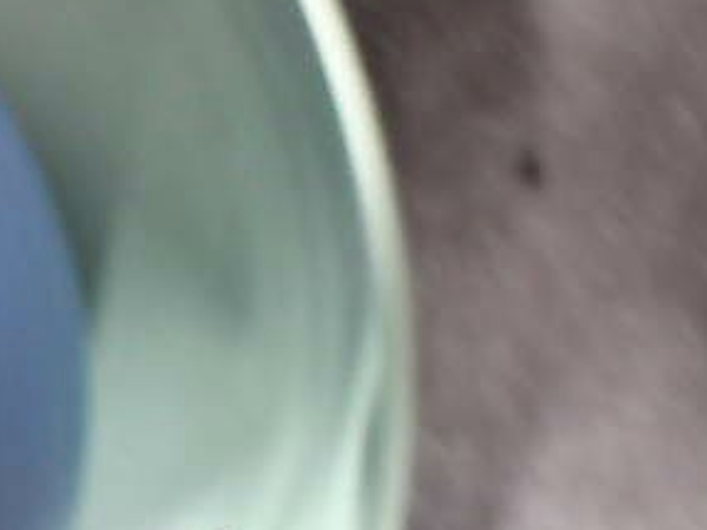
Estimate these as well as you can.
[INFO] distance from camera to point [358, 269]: 145 mm
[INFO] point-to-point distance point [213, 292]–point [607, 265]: 53 mm
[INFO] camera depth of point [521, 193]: 137 mm
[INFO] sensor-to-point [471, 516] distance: 146 mm
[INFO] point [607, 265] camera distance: 134 mm
